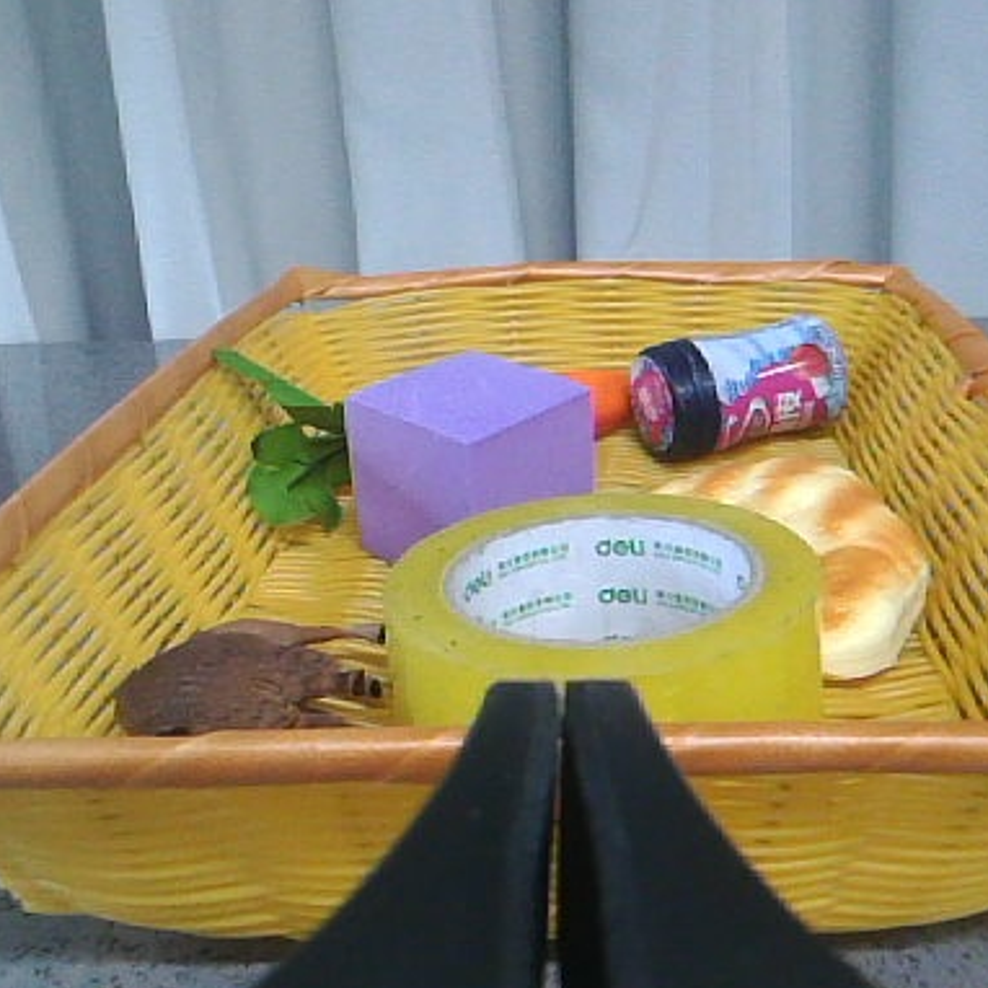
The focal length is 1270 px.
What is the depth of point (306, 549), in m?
0.452
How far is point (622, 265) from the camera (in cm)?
57.9
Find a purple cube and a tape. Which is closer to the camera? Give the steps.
Purple cube: at (469, 435), depth ≈ 39.5 cm
Tape: at (681, 598), depth ≈ 35.4 cm
Depths: 35.4 < 39.5
Closer to the camera: tape
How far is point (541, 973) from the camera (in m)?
0.073
